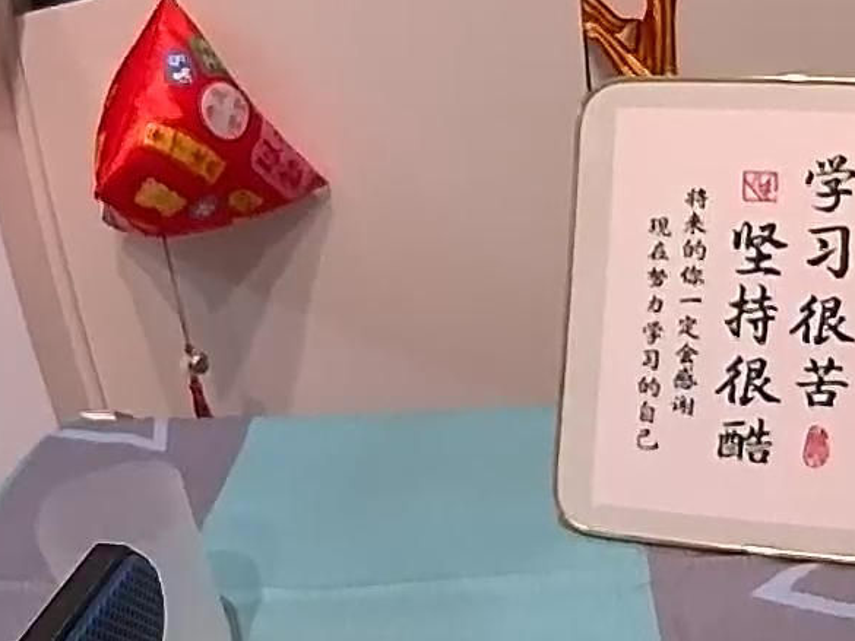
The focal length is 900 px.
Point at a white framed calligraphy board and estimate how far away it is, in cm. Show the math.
Pixel: (753, 229)
Opposite edges: (735, 551), (769, 81)
Apparent size = √((769 - 735)² + (551 - 81)²) = 471 px
True size ≈ 24.1 cm
Distance = focal length · true size / apparent size = 900 · 24.1 / 471 = 46.1 cm
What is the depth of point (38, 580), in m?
0.446
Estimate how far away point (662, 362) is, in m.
0.455
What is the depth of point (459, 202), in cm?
76.5
